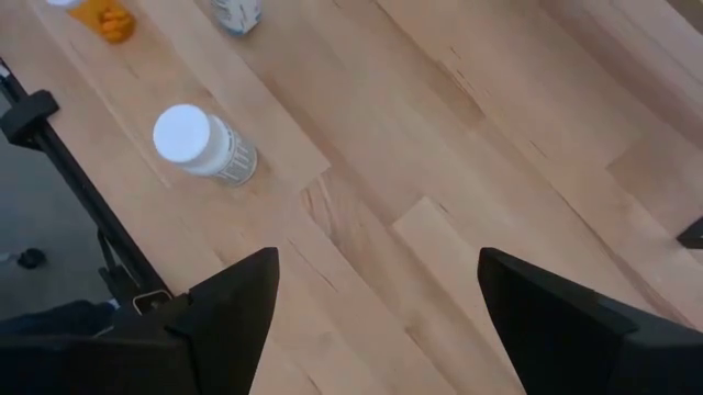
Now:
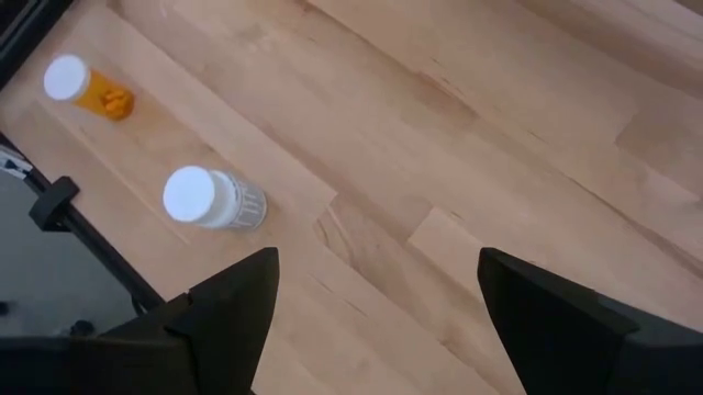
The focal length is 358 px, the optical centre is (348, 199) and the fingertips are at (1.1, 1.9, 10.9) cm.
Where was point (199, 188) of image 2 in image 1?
[193, 130]
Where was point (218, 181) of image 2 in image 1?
[214, 127]
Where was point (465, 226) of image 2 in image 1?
[449, 220]
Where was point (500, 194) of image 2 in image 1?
[489, 195]
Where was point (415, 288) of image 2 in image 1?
[390, 271]
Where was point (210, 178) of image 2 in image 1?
[207, 122]
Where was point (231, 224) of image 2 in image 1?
[218, 173]
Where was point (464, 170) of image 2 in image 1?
[459, 166]
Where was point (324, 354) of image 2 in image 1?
[289, 322]
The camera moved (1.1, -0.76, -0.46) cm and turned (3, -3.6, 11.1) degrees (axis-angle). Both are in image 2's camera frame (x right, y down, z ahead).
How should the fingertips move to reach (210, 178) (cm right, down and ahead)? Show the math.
Match in image 1: (207, 122)
Lens distortion: small
With the camera's turn undone = (207, 122) rotated by (-3, 3.6, -11.1) degrees = (223, 168)
Parallax in x = 223 - 210 = 13 px
Pixels from centre = 223 - 348 = -125 px
Depth = (focal length * move right - pixels from centre * move ahead) / parallax = (358 * 1.1 - (-125) * (-0.46)) / 13 = (393.8 - 57.5) / 13 = 336.3 / 13 = 25.9 cm
Right of the camera = (x - centre x) * depth / focal length = (210 - 348) * 25.9 / 358 = -10.0 cm
Down from the camera = (y - centre y) * depth / focal length = (178 - 199) * 25.9 / 358 = -1.5 cm
Offset = (right, down, depth) - fingertips = (-10.0, -1.5, 25.9) - (1.1, 1.9, 10.9) = (-11.1, -3.4, 15.0) cm
Is that point where the fingertips would close? no
